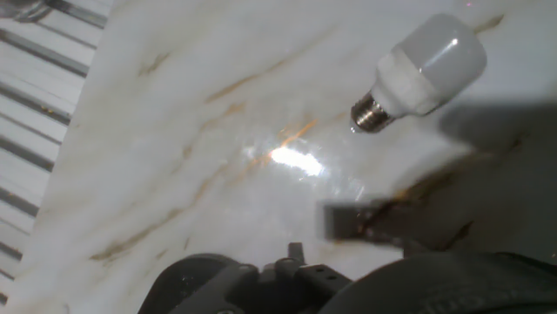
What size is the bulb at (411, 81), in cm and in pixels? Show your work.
Real size ≈ 10.8 cm
Endpoints: (353, 128), (473, 32)
Size in pixels = √((473 - 353)² + (128 - 32)²) = 154 px
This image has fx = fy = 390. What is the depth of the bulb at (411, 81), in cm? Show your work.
Depth = focal length × real size / size in pixels = 390 × 10.8 / 154 = 27.4 cm
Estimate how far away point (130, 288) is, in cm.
33.7
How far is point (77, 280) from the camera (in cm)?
34.7
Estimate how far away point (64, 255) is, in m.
0.349
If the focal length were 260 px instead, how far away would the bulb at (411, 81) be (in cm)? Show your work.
Depth = focal length × real size / size in pixels = 260 × 10.8 / 154 = 18.2 cm
